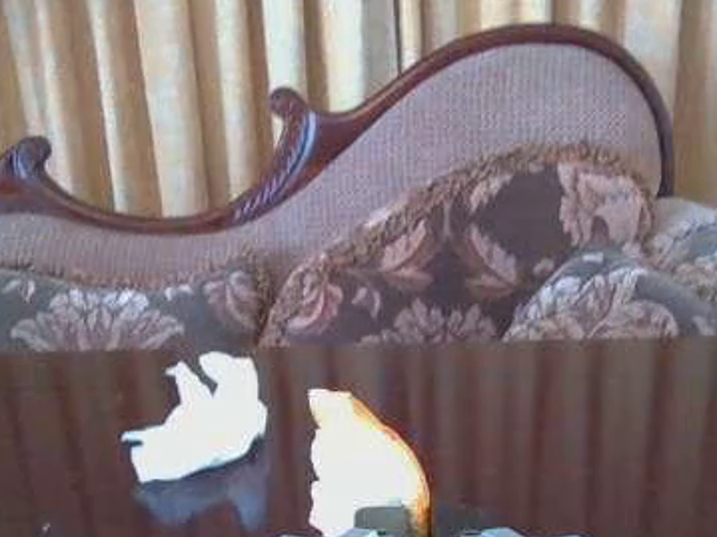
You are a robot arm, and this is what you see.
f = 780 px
Of the two, pixel (x=232, y=114) and the white scrap seen at (x=200, y=422), the one nearest the camera is the white scrap seen at (x=200, y=422).
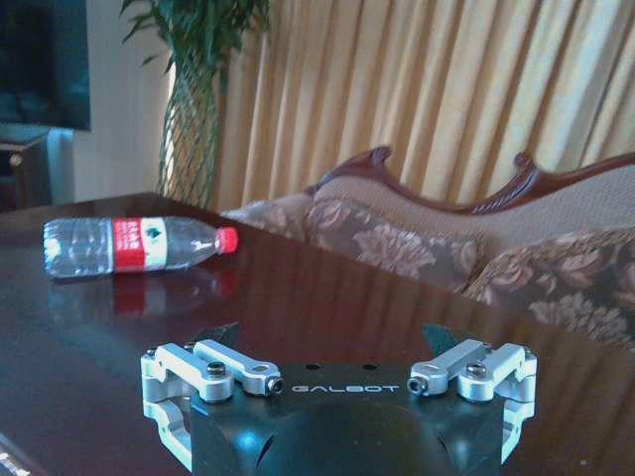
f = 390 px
Of the two, pixel (x=401, y=132) and the bottle seen at (x=135, y=244), the one nearest the camera is the bottle seen at (x=135, y=244).
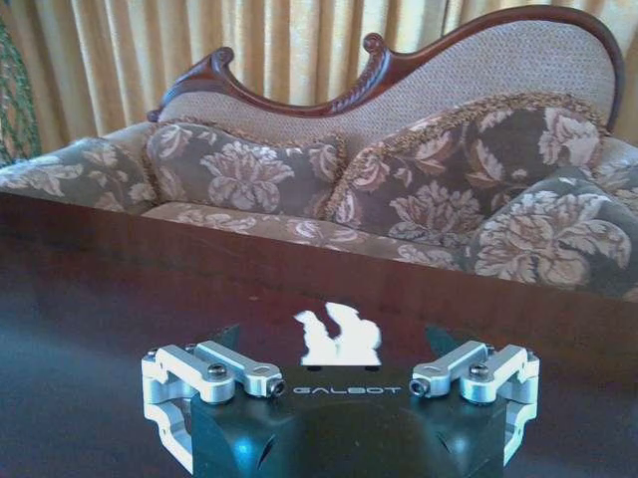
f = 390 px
Of the two, pixel (x=269, y=245) and pixel (x=172, y=102), the one nearest the camera is pixel (x=269, y=245).
